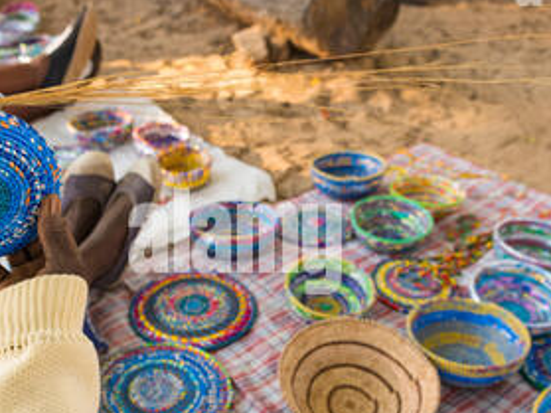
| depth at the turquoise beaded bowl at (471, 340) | 753 mm. |
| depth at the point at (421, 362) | 677 mm. |
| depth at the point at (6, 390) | 405 mm. |
